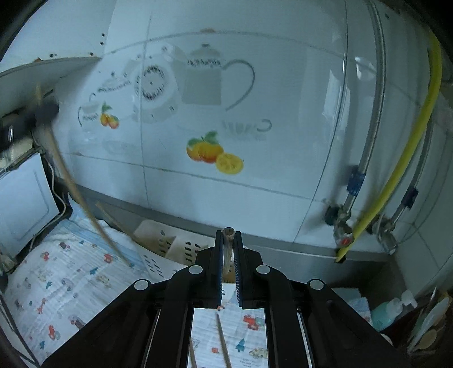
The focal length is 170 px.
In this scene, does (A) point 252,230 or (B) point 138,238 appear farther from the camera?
(A) point 252,230

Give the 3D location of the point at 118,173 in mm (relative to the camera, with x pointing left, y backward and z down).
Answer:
(253, -353, -45)

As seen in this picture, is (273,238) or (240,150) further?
(273,238)

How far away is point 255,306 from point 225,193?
10.04 inches

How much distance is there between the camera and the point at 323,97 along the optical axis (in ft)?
0.65

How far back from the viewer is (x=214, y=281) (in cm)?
7.5

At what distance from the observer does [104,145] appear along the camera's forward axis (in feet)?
1.05

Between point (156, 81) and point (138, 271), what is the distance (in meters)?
0.41

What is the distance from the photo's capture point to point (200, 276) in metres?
0.07

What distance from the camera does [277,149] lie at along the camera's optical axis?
255mm

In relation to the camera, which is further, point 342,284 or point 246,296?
point 342,284

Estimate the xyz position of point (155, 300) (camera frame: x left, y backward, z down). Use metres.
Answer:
(0.032, -0.063, 0.049)

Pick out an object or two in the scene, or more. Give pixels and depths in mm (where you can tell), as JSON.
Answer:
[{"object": "patterned cloth", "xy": [56, 283]}, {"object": "holder", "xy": [172, 243], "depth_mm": 291}, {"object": "white appliance", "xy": [22, 198]}, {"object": "pale wooden chopstick", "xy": [227, 249]}, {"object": "yellow hose", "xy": [408, 147]}]

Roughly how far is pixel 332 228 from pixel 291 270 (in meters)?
0.13

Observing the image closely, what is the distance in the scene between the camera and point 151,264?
0.28m

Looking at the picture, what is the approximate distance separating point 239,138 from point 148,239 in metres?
0.24

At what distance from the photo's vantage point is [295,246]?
330 millimetres

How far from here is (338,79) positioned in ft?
0.58
